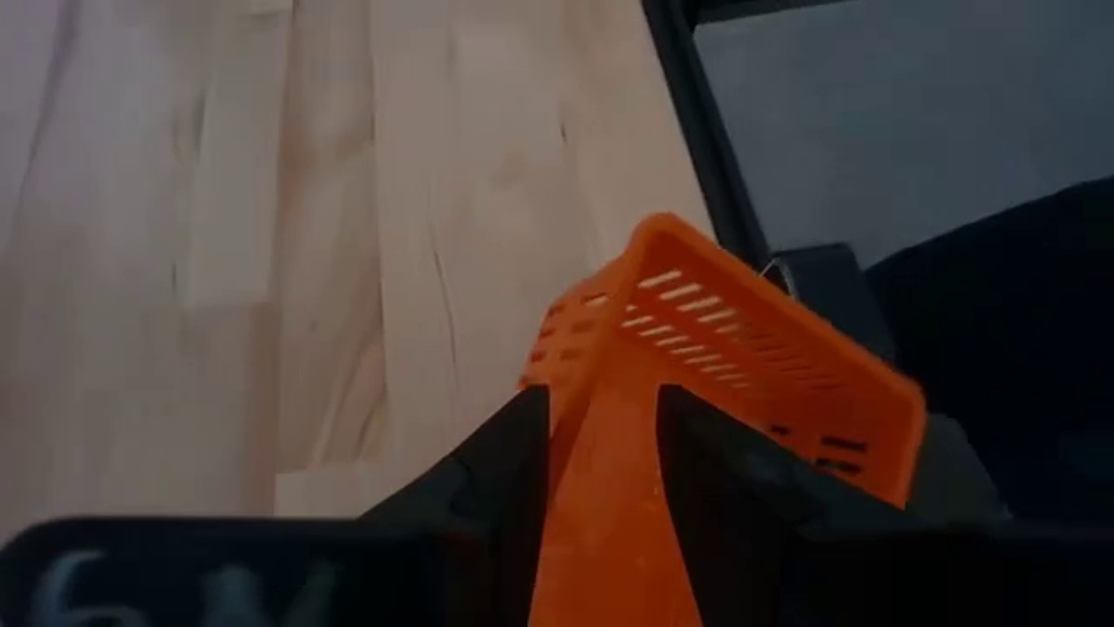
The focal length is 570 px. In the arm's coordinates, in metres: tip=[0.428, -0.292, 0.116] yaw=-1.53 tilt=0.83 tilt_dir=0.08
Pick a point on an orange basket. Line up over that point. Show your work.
Orange basket: pixel (674, 319)
Where the gripper would land: (607, 476)
Error right in the picture ≈ 0.020 m
Error up in the picture ≈ 0.037 m
Picture right, in the arm's axes = (cos(yaw), sin(yaw)) = (cos(-1.53), sin(-1.53)) = (0.041, -0.999)
Picture up, in the arm's axes = (-sin(yaw), cos(yaw)) = (0.999, 0.041)
Move = error right * picture right + error up * picture up = 0.020 * (0.041, -0.999) + 0.037 * (0.999, 0.041) = (0.038, -0.018) m
Goal = tip + move = (0.428, -0.292) + (0.038, -0.018) = (0.466, -0.310) m
Length of the move = sqrt(0.038^2 + (-0.018)^2) = 0.042 m
Lined up already (within 0.02 m)? 0.042 >= 0.02, so no
